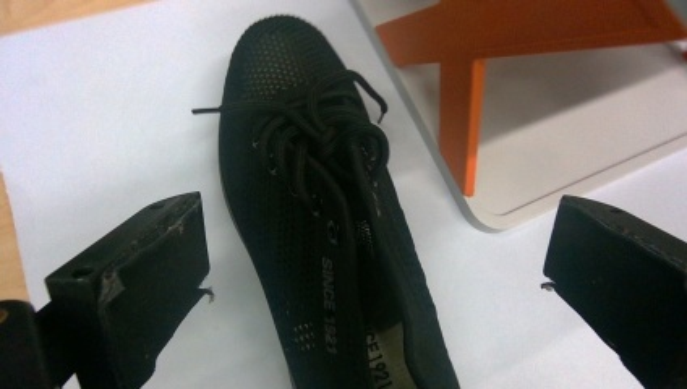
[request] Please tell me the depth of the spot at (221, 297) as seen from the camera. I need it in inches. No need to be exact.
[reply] The depth of the spot at (221, 297) is 8in.
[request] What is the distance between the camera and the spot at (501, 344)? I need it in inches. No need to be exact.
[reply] Seen from the camera, the spot at (501, 344) lies at a depth of 9in.
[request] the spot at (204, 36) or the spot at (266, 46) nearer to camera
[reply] Between the spot at (204, 36) and the spot at (266, 46), the one that comes first in depth is the spot at (266, 46).
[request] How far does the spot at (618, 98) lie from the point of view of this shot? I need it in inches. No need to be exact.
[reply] The depth at the spot at (618, 98) is 11in.
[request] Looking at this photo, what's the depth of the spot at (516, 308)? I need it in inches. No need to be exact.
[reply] In camera coordinates, the spot at (516, 308) has a depth of 9in.
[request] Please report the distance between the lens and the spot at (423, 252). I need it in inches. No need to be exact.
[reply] From the viewpoint of this photo, the spot at (423, 252) is 9in away.
